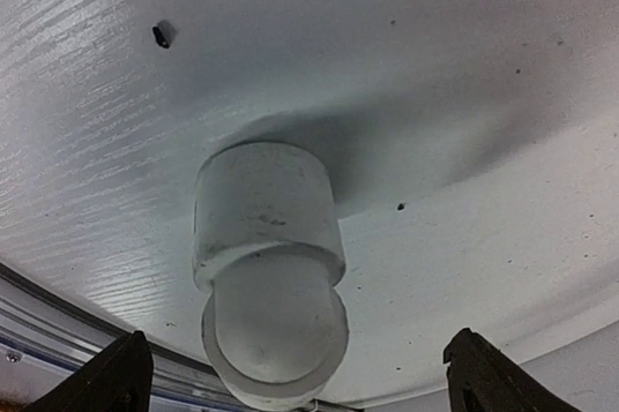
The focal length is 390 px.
Query: Could you tell me how far to the left or right the white plastic fitting is from the fingers? (in inches) Number only. Count left as positive.
Result: +0.3
